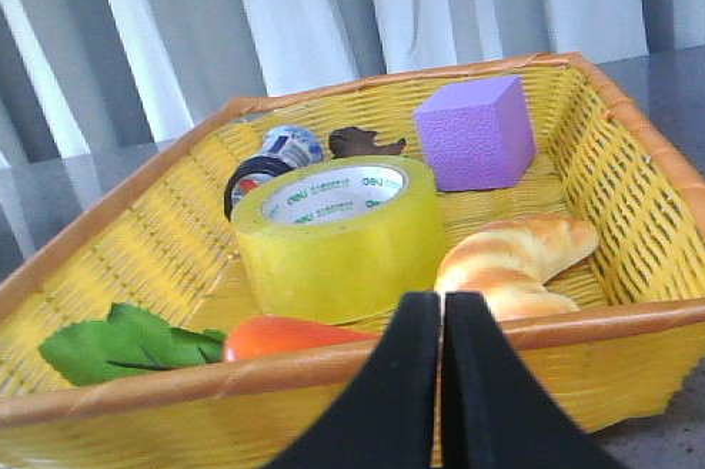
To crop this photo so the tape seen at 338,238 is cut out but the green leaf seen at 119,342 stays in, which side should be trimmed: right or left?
right
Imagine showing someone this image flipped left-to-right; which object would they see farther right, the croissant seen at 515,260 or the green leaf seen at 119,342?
the green leaf
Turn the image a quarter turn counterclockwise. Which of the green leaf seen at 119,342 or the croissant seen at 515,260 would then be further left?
the croissant
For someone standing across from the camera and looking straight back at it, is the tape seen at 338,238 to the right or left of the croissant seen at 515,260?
right
